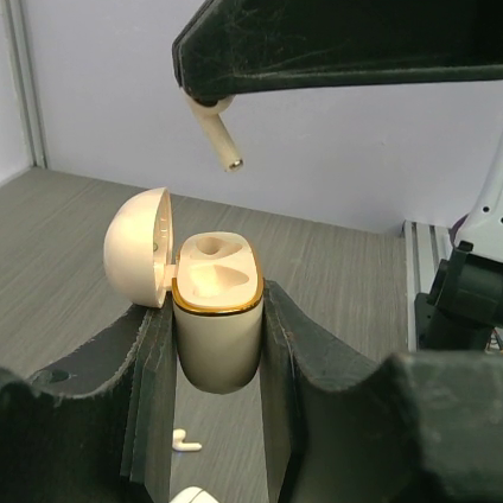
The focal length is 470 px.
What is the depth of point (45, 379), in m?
0.07
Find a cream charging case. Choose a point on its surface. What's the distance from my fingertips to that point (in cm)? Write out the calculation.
Where the fingertips would meet: at (218, 288), depth ~ 14.9 cm
Cream charging case: at (216, 282), depth ~ 11.8 cm
Ahead = object depth - fingertip depth = 11.8 - 14.9 = -3.1 cm
Right of the fingertips ~ 0.0 cm
Down from the fingertips ~ -0.5 cm
Total distance = sqrt(ahead**2 + right**2 + down**2) = sqrt((-3.1)**2 + 0.0**2 + (-0.5)**2) = 3.1 cm
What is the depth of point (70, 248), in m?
0.68
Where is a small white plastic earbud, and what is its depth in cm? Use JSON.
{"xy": [184, 445], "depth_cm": 41.6}
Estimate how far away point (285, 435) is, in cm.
7.4
